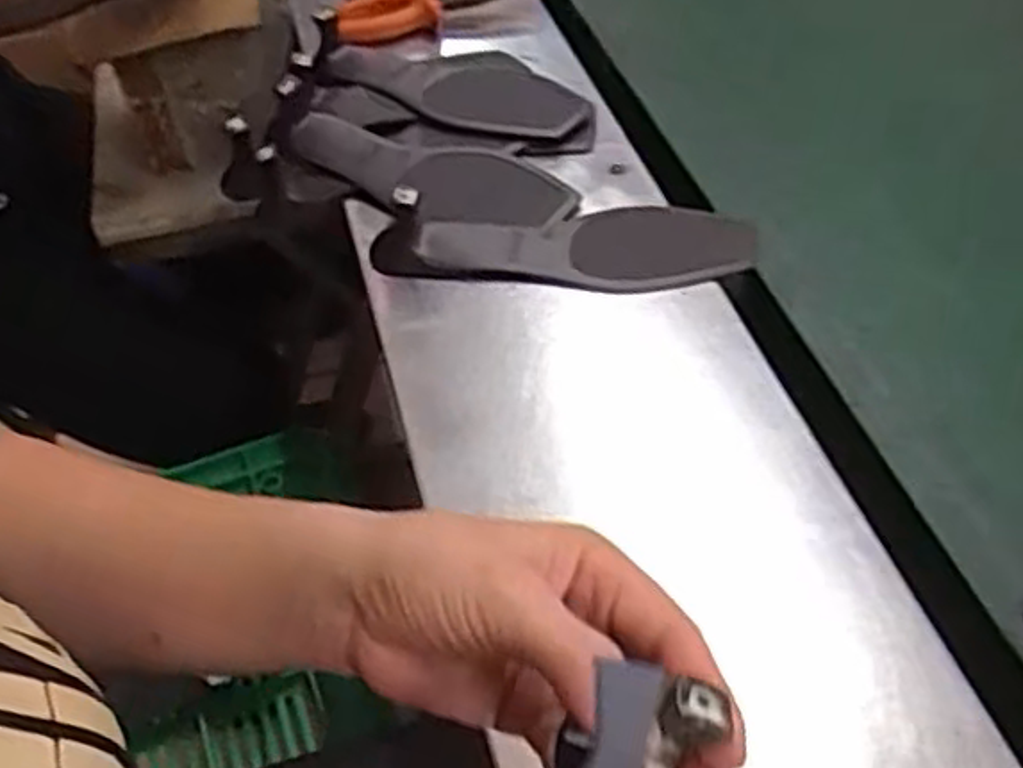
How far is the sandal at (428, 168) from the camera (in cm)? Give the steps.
Edge pixels: (281, 146), (576, 211)
Real size ≈ 19.8 cm
Size in pixels = √((576 − 281)² + (211 − 146)²) = 302 px
Focal length ≈ 1050 px
Distance from the camera = focal length × real size / size in pixels = 1050 × 19.8 / 302 = 68.8 cm
